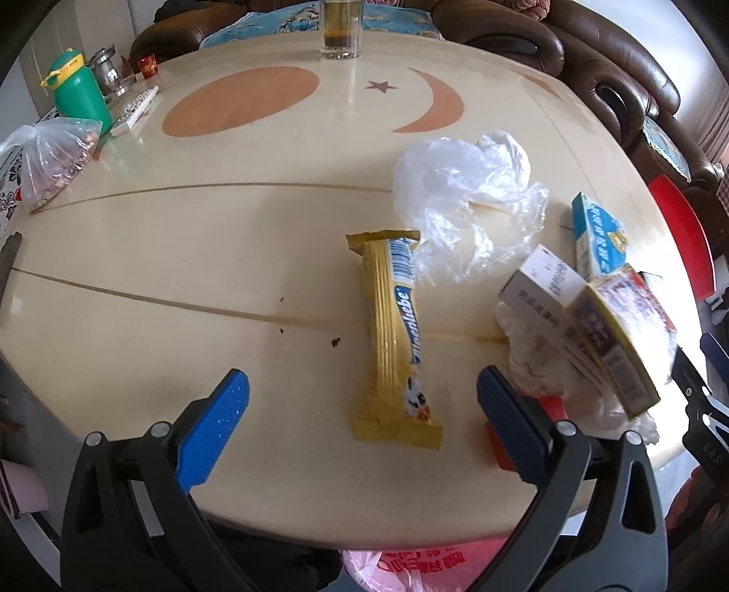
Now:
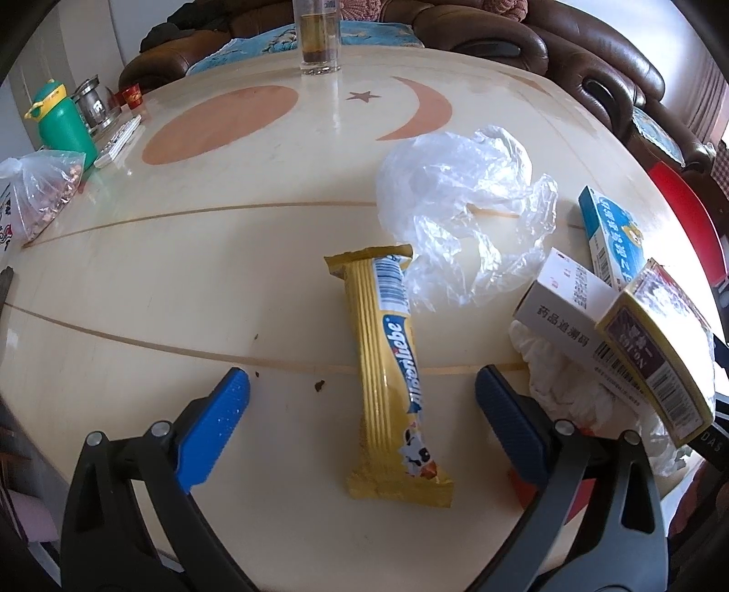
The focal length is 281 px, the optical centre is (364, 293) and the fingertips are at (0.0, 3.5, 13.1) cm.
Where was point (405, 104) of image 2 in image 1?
[420, 97]
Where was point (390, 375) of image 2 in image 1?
[398, 332]
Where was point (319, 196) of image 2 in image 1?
[340, 180]
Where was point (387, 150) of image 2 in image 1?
[404, 146]
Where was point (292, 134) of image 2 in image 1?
[313, 118]
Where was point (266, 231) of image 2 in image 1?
[290, 207]
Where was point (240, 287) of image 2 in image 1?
[266, 255]
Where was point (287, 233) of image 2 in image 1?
[310, 210]
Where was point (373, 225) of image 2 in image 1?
[388, 209]
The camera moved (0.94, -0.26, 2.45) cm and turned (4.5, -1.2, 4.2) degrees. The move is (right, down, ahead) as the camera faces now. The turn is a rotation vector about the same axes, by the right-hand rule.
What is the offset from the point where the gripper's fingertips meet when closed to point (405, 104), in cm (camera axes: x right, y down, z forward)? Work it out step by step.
Match in image 1: (420, 97)
Lens distortion: too large to triangulate
Estimated depth ≈ 24.6 cm
Right of the camera ≈ 4.3 cm
Down from the camera ≈ -20.1 cm
From the fingertips = (right, down, depth) - fingertips = (4.3, -20.1, 24.6) - (0.0, 3.5, 13.1) = (4.3, -23.6, 11.5) cm
Is that point where the fingertips would close? no
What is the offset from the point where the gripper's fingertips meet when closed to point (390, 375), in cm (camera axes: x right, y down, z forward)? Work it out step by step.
Match in image 1: (398, 332)
Lens distortion: small
Without the rotation = (398, 332) rotated by (-4.5, 1.2, -4.2) degrees = (408, 352)
Shift in y = 352 - 375 = -23 px
Pixels from centre = 352 - 293 = 59 px
Depth = (focal length · move down - pixels from centre · move ahead) / shift = (281 · (-0.26) - 59 · 2.45) / (-23) = (-73.06 - 144.55) / (-23) = -217.61 / (-23) = 9.5 cm
Right of the camera = (x - centre x) · depth / focal length = (390 - 364) · 9.5 / 281 = 0.9 cm
Down from the camera = (y - centre y) · depth / focal length = (375 - 293) · 9.5 / 281 = 2.8 cm
From the fingertips = (right, down, depth) - fingertips = (0.9, 2.8, 9.5) - (0.0, 3.5, 13.1) = (0.9, -0.7, -3.6) cm
Is that point where the fingertips would close? maybe
